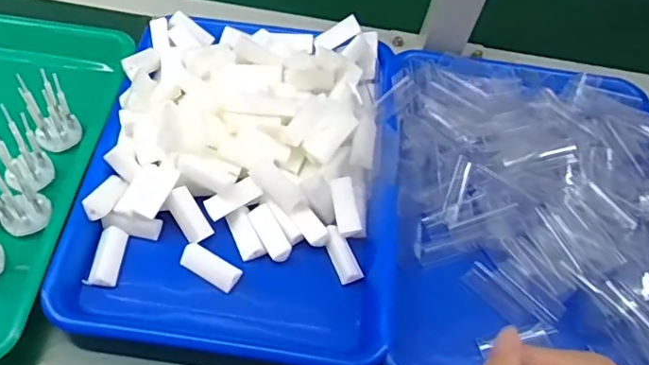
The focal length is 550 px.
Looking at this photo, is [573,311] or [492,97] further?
[492,97]

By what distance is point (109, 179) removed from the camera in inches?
17.09

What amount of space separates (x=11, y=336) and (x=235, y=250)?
0.561 feet

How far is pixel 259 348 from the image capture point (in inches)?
14.99

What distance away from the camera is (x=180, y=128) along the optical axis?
430 millimetres

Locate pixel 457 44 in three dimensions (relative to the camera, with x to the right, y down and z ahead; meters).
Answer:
(0.130, -0.137, 0.572)

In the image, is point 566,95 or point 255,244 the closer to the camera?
point 255,244

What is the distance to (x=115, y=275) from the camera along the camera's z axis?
404 millimetres

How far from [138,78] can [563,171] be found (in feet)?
1.18

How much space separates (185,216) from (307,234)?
97 millimetres

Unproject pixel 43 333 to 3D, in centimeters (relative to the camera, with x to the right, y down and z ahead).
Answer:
(-20.6, 11.1, 38.1)

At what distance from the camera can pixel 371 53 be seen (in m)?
0.52

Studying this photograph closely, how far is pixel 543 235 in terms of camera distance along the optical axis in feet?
1.43

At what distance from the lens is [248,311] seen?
40.5cm

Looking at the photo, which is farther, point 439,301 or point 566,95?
point 566,95

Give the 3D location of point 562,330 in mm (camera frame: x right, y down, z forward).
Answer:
(172, 109, 420)

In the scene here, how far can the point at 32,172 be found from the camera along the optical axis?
1.411 feet

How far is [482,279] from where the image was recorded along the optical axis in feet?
1.45

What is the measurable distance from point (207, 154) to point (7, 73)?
251 millimetres

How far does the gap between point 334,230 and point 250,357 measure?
11.8cm
